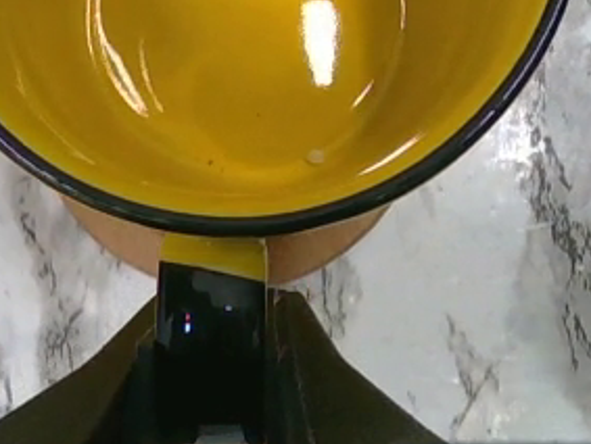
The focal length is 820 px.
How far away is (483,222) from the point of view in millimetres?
194

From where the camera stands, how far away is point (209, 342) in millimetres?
124

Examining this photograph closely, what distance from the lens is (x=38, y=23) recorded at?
13.5 centimetres

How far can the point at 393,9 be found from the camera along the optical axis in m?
0.148

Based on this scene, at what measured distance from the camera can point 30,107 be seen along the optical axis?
0.390ft

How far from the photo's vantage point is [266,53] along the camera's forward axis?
153 mm

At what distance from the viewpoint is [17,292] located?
0.197m

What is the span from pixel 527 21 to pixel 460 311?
9.8 centimetres

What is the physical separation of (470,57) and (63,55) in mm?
69

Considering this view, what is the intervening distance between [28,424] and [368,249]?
4.72 inches

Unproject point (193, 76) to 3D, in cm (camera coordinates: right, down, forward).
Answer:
(-1.9, -2.7, 15.2)

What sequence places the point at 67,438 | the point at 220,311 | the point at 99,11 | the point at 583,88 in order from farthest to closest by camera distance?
the point at 583,88 > the point at 99,11 > the point at 220,311 > the point at 67,438

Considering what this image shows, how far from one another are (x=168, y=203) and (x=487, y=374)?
0.364ft

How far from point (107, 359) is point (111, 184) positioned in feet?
0.077

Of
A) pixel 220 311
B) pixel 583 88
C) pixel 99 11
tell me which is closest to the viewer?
pixel 220 311

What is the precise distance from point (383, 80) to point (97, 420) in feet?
0.292

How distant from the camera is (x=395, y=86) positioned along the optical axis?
0.148 m

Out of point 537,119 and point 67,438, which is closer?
point 67,438

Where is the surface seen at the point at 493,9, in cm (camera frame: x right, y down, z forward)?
(2.9, -3.1, 11.9)

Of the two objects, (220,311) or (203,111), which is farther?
(203,111)

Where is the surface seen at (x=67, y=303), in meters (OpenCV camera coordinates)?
(-0.055, 0.020, 0.196)

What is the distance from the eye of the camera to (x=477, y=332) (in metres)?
0.194

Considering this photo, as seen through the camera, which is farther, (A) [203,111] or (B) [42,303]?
(B) [42,303]
